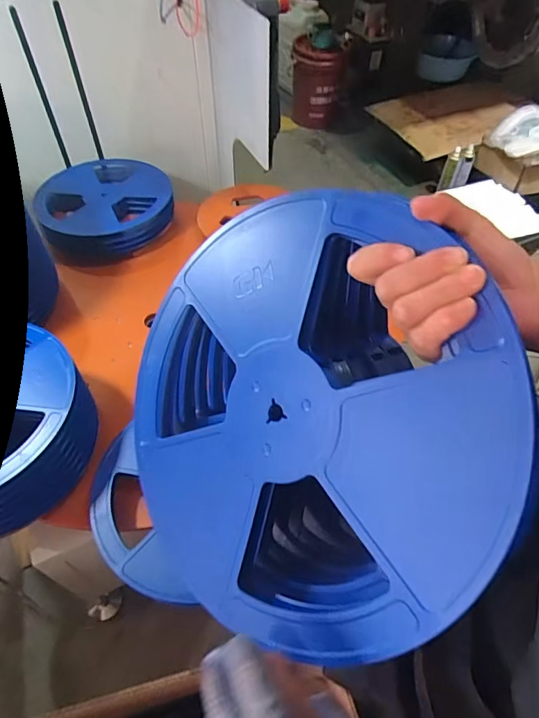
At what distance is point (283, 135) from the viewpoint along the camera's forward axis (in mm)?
2212

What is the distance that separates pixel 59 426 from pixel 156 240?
1.911 feet

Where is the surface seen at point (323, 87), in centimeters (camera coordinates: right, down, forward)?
(25.4, -127.9, 217.9)

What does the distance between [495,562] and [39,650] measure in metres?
1.135

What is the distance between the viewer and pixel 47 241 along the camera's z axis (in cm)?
104.5

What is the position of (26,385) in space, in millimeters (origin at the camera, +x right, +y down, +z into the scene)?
(-359, 38, 681)

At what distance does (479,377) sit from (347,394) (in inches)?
3.14

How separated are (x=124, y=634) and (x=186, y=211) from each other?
0.993m

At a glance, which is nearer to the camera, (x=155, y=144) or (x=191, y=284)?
(x=191, y=284)

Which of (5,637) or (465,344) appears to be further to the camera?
(5,637)

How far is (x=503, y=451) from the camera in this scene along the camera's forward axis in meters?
0.251

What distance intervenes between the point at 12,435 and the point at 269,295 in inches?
18.17

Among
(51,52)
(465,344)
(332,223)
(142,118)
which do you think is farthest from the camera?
(142,118)

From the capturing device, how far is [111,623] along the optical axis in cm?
103.7

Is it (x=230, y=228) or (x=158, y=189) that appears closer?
(x=230, y=228)

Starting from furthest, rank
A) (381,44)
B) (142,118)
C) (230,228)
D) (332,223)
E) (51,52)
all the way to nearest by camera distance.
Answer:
(381,44) > (142,118) > (51,52) > (230,228) > (332,223)

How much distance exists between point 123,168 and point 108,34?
274 mm

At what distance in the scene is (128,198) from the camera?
1062 millimetres

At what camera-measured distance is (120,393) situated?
844mm

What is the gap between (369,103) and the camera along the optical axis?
2.232 metres

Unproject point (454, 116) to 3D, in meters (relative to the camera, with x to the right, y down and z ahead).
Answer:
(0.825, -1.082, 2.061)

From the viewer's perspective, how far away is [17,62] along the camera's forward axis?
994mm

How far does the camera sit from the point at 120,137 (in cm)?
123.6
